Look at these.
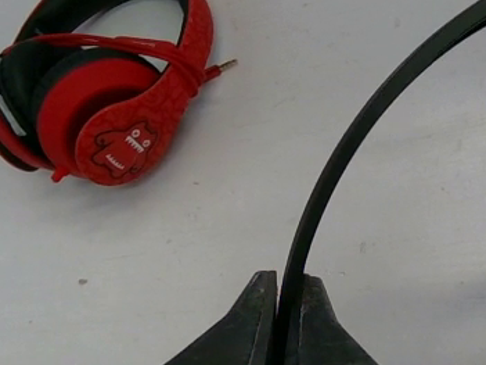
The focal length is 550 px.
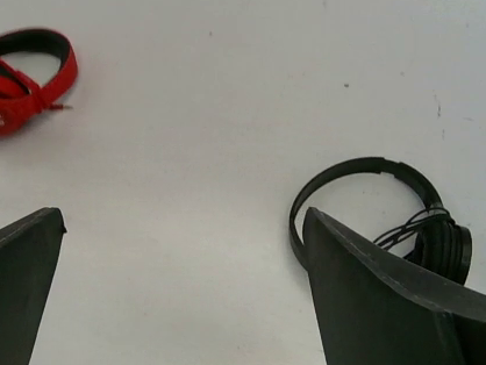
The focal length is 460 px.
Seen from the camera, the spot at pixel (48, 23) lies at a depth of 67.6 cm.
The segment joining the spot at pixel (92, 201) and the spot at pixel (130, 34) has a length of 28.0 cm.
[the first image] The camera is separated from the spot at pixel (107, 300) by 38.0 cm.
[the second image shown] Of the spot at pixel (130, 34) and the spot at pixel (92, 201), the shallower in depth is the spot at pixel (92, 201).
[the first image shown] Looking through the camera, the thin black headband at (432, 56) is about 11.1 cm away.
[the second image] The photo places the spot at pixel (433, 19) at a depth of 64.4 cm.
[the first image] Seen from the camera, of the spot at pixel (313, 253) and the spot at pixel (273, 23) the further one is the spot at pixel (273, 23).
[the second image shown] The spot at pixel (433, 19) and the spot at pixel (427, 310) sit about 66.2 cm from each other.
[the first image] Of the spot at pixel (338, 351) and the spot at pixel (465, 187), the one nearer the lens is the spot at pixel (338, 351).
